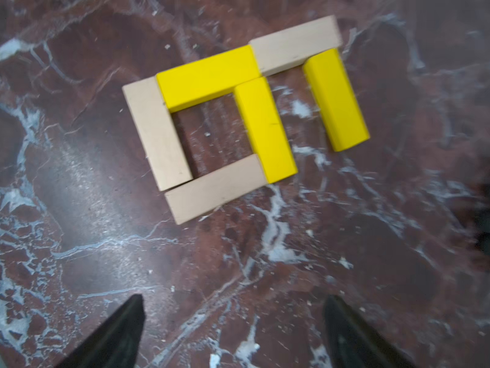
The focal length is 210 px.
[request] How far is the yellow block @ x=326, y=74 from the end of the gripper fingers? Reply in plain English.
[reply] Looks like 20.7 centimeters.
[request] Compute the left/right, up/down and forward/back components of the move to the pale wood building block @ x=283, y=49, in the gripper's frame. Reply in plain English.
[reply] It's 4.6 centimeters right, 10.7 centimeters up and 16.7 centimeters forward in the gripper's frame.
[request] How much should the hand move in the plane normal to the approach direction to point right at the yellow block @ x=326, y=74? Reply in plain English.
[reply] In the end effector's frame, pointing the fingers straight at the yellow block @ x=326, y=74 calls for a shift of 9.0 centimeters right and 8.7 centimeters up.
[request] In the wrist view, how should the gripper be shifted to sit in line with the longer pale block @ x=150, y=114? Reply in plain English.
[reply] You'd go 7.3 centimeters left and 5.8 centimeters up.
